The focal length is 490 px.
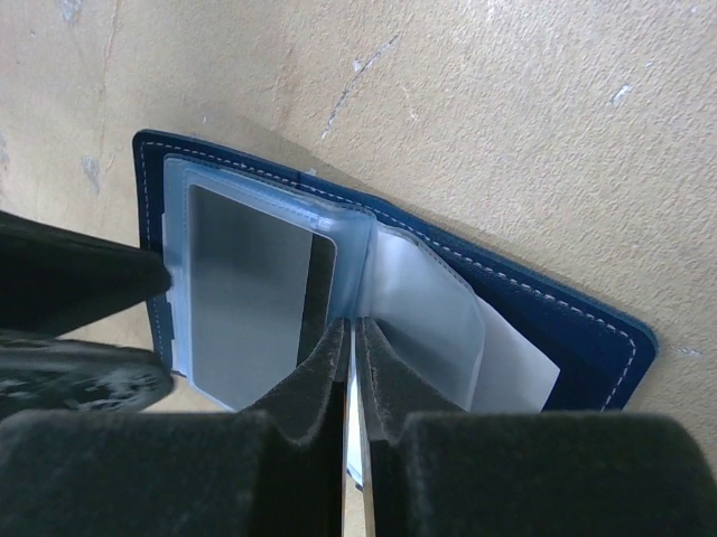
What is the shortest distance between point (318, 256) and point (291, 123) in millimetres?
42

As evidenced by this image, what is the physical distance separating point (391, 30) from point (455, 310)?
0.071 m

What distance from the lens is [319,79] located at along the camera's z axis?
0.443 feet

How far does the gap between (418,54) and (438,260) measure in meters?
0.050

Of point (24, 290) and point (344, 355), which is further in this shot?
point (24, 290)

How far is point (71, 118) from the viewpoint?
0.225 meters

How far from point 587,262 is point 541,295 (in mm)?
13

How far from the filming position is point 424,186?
126mm

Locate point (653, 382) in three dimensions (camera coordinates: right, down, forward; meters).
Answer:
(0.066, 0.025, 0.107)

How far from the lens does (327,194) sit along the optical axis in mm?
143

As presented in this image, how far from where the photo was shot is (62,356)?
107 mm

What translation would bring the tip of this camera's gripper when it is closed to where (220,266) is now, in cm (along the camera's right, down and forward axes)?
(-4.3, -1.8, 0.9)

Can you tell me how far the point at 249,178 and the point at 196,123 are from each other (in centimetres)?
4.1

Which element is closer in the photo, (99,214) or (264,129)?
(264,129)

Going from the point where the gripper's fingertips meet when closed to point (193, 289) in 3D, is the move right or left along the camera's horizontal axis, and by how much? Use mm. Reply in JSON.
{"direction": "left", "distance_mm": 56}

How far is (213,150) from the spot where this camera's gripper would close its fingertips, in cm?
7.3

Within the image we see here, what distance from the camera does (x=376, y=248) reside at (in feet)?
0.437

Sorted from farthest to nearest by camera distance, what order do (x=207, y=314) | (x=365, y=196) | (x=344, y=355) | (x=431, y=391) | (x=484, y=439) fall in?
(x=207, y=314), (x=365, y=196), (x=344, y=355), (x=431, y=391), (x=484, y=439)

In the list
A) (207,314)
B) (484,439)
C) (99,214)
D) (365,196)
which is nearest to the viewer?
(484,439)

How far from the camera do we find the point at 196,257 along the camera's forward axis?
0.532 feet

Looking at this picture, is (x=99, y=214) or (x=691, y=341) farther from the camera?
(x=99, y=214)

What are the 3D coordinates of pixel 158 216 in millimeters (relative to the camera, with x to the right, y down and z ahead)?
(-68, -18, 164)

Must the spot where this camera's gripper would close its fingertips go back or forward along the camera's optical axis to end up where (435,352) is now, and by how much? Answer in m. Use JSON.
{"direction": "back", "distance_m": 0.018}

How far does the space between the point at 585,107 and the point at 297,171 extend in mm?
82

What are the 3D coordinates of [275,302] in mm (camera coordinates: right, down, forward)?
(-26, 11, 151)

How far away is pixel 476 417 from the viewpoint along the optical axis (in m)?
0.034

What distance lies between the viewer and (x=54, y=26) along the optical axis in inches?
8.21
